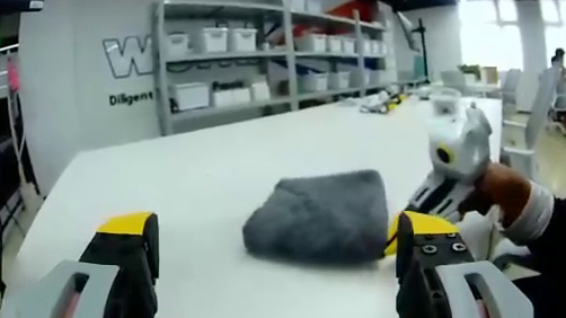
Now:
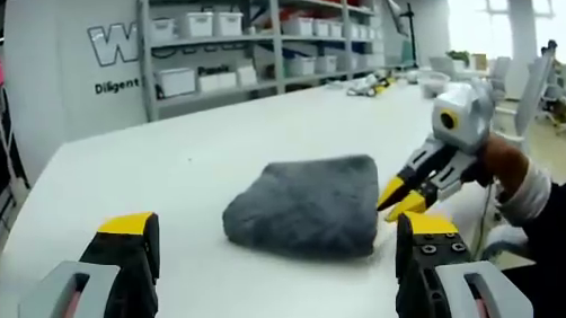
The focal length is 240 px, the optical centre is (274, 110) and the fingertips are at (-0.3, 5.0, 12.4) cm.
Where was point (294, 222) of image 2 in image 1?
[310, 233]
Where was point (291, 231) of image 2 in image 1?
[307, 241]
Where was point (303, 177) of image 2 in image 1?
[315, 191]
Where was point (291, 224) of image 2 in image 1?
[307, 235]
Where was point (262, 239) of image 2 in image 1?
[280, 250]
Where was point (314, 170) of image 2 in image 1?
[325, 185]
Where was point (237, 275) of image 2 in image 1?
[254, 283]
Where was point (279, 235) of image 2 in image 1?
[296, 245]
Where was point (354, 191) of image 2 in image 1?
[365, 202]
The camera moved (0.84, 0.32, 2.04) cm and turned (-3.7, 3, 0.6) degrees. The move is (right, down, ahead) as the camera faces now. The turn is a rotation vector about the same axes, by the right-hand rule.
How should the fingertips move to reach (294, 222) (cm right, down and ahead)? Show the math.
Same point in image 1: (310, 233)
Lens distortion: too large to triangulate
Depth by eye ≈ 25.6 cm
Right of the camera ≈ 2.4 cm
Down from the camera ≈ 13.0 cm
Offset = (right, down, depth) - fingertips = (2.4, 13.0, 25.6) - (-0.3, 5.0, 12.4) = (2.7, 8.0, 13.2) cm
Between the fingers? no
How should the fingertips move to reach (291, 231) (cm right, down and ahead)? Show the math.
Same point in image 1: (307, 241)
Lens distortion: too large to triangulate
Depth by eye ≈ 24.8 cm
Right of the camera ≈ 2.0 cm
Down from the camera ≈ 13.8 cm
Offset = (right, down, depth) - fingertips = (2.0, 13.8, 24.8) - (-0.3, 5.0, 12.4) = (2.3, 8.8, 12.4) cm
Between the fingers? no
